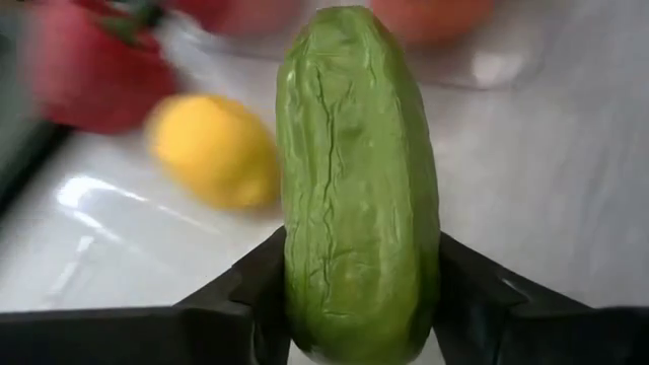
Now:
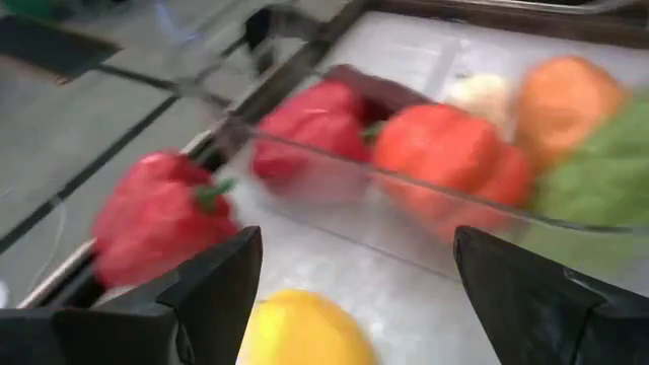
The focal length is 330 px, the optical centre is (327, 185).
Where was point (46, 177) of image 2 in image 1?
hidden
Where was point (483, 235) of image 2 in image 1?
on the gripper
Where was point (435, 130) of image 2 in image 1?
out of view
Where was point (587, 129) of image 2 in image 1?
out of view
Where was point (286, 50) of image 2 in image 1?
out of view
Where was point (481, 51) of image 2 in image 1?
out of view
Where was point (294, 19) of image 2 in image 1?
out of view
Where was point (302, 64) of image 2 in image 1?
out of view
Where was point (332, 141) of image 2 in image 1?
out of view
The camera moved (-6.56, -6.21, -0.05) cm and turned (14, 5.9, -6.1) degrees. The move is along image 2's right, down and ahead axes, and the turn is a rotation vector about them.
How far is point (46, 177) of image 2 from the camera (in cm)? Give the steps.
Match in image 1: hidden, so can't triangulate
Depth ≈ 154.6 cm
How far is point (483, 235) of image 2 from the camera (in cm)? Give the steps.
Match in image 1: it moves with the camera, so can't triangulate
Depth ≈ 9.5 cm
